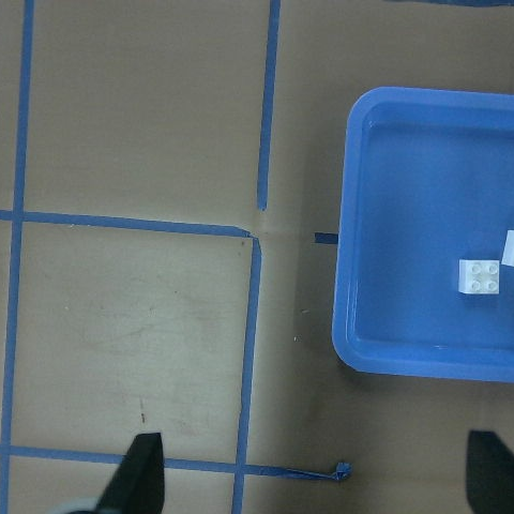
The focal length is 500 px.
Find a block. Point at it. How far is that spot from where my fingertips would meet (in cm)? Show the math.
Where the fingertips would meet: pixel (317, 436), depth ≈ 16.0 cm
Block: pixel (480, 275), depth ≈ 47.3 cm
Ahead = object depth - fingertip depth = 47.3 - 16.0 = 31.3 cm
Right of the fingertips ≈ 17.9 cm
Down from the fingertips ≈ -4.0 cm
Distance = √(ahead² + right² + down²) = √(31.3² + 17.9² + (-4.0)²) = 36.3 cm
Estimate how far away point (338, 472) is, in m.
0.51
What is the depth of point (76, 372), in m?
0.51
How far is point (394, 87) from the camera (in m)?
0.46
